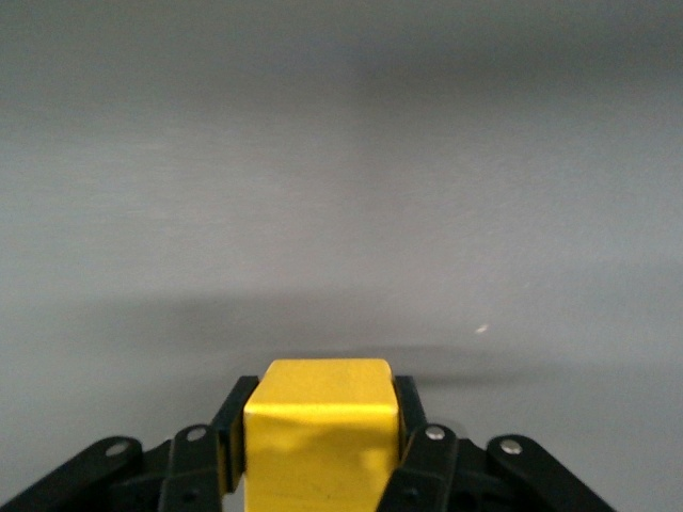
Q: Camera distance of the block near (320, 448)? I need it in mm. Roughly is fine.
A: approx. 123 millimetres
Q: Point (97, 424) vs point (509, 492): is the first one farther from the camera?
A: yes
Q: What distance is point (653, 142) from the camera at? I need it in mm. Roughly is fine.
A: approx. 216 millimetres
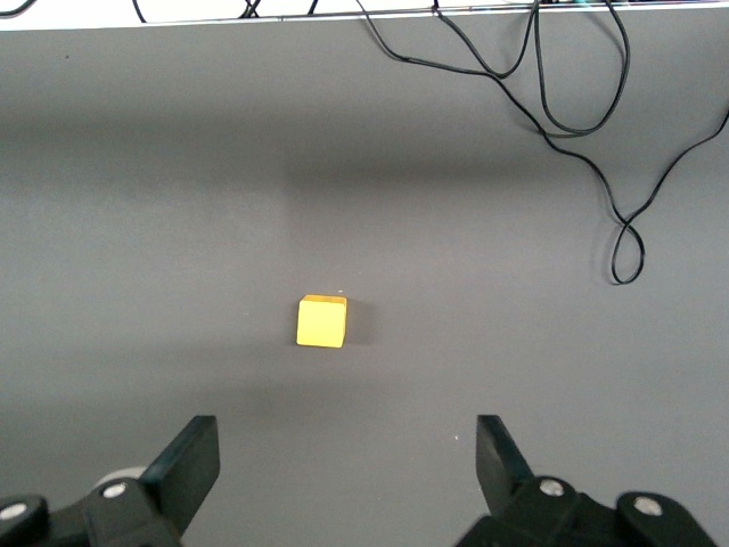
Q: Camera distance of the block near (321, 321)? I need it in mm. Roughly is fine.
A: approx. 489 millimetres
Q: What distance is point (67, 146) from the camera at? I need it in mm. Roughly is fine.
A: approx. 528 millimetres
